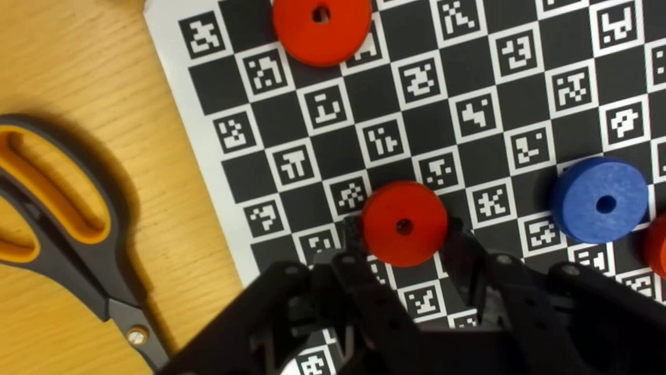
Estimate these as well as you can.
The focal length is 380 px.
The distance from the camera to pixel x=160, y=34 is 15.3 cm.
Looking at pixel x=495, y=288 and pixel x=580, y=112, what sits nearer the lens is pixel x=495, y=288.
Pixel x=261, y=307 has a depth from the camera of 10.1 cm.
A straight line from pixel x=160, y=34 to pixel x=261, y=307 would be 11.8 cm long.
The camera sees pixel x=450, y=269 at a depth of 15.5 cm.
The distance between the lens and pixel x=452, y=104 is 16.0 cm.
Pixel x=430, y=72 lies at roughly 15.6 cm from the camera.
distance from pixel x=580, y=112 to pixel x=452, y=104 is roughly 5.4 cm
